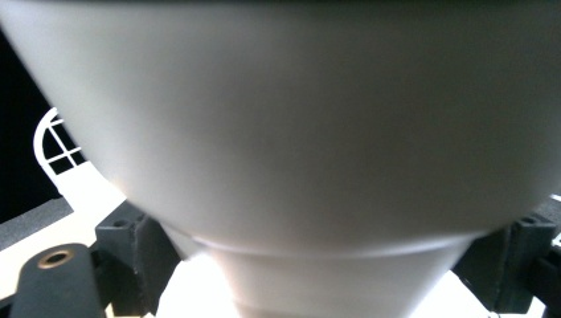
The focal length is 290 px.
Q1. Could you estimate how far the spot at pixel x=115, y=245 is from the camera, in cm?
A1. about 6.9 cm

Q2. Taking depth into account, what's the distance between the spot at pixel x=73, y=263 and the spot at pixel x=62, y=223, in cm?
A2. about 48.8 cm

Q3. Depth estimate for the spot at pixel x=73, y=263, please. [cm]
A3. about 6.3 cm

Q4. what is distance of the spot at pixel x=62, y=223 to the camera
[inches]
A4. about 17.5 in

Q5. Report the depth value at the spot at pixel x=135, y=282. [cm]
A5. about 7.2 cm

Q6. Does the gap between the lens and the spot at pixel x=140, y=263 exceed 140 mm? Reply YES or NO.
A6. NO

